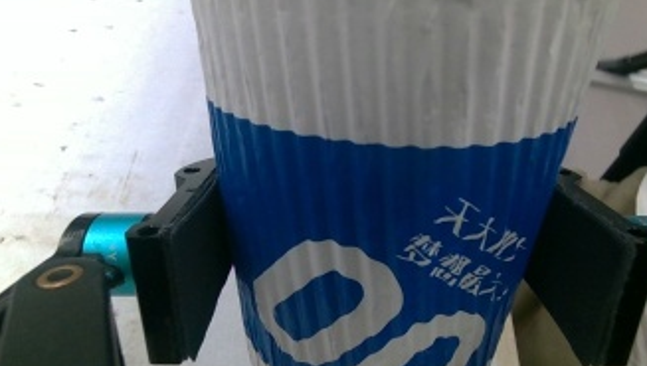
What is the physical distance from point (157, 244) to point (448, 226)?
0.154ft

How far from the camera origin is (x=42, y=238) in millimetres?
180

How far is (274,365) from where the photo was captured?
0.090 meters

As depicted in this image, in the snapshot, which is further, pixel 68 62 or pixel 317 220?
pixel 68 62

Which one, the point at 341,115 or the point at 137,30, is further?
the point at 137,30

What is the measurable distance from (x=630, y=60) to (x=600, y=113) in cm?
17.3

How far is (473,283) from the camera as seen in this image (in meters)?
0.072

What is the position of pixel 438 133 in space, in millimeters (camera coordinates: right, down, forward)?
(16, -7, 58)

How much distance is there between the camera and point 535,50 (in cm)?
5.6

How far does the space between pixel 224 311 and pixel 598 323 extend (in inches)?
5.26

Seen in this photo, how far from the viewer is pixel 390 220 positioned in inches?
2.52

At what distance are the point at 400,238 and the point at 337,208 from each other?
11 mm

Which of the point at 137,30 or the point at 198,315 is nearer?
the point at 198,315

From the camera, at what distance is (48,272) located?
0.070 meters

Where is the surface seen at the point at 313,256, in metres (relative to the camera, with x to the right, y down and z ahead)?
(-0.002, 0.012, 0.071)

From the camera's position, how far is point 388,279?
69 millimetres

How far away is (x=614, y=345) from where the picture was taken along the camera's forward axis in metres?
0.073

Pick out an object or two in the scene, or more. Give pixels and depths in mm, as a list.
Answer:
- ribbed blue-and-white paper cup (388,183): 61 mm
